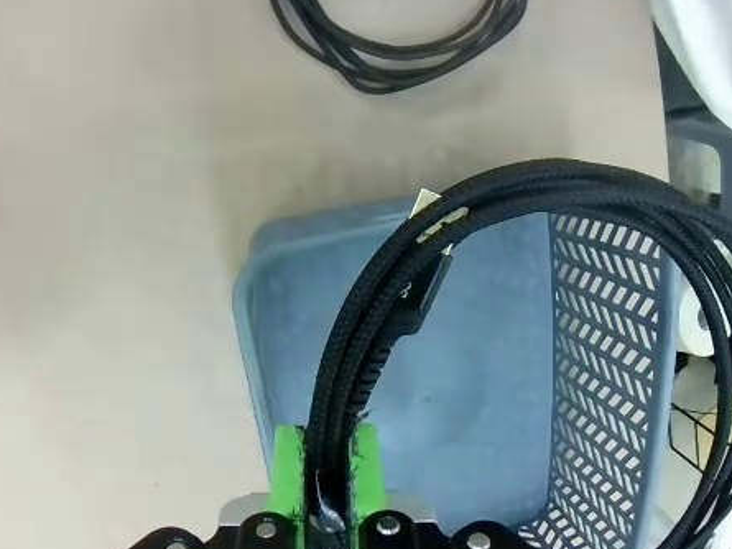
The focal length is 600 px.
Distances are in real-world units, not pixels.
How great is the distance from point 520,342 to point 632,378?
98 mm

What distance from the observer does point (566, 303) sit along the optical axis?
0.389 meters

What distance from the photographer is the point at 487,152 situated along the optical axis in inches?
14.73

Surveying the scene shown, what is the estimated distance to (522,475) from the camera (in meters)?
0.446

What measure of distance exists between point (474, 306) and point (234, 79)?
212 mm

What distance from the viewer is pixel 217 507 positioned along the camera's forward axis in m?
0.394

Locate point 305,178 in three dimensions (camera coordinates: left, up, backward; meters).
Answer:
(0.036, 0.058, -0.351)

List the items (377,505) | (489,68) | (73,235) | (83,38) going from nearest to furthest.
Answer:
(377,505) → (83,38) → (73,235) → (489,68)

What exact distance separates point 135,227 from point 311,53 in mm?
146

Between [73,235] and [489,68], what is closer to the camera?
[73,235]

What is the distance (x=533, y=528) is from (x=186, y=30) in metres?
0.452

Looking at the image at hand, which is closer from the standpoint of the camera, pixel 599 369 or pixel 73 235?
pixel 73 235

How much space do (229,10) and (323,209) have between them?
0.434 feet

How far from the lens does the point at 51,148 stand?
0.311m

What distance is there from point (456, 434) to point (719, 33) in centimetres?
33.9

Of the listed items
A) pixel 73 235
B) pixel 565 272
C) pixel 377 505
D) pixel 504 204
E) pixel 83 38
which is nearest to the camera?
pixel 377 505

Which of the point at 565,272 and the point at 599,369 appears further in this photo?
the point at 565,272

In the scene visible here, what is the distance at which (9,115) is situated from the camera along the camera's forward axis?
0.983 feet

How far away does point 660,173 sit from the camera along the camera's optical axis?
0.410 m

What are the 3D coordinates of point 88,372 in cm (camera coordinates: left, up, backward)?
(17.7, -6.2, -34.9)

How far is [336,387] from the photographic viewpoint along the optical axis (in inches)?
5.44

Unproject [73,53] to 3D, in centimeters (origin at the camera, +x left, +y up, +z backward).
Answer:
(16.7, 13.1, -30.0)

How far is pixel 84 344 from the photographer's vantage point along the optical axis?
34.4 centimetres
